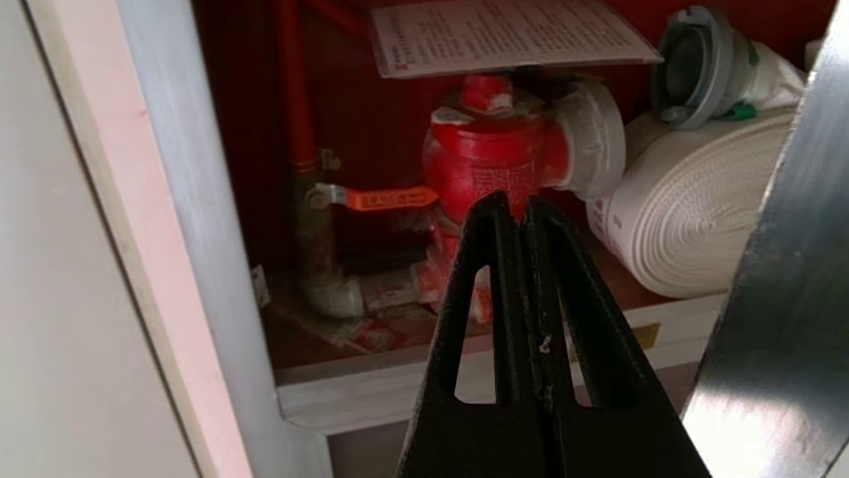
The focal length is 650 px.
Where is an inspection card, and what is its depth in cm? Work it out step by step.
Pixel: (511, 33)
Edges: (371, 43), (632, 26)
Apparent span = √((632 − 371)² + (43 − 26)²) = 262 px
Physical span ≈ 20.4 cm
Distance = focal length × physical span ÷ apparent span = 650 × 20.4 ÷ 262 = 50.6 cm
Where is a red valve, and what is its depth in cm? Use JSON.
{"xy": [484, 156], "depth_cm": 52.6}
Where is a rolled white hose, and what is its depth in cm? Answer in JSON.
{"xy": [697, 212], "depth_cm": 62.4}
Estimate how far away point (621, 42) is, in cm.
47.9
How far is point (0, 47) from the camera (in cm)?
54.2
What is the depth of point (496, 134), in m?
0.521
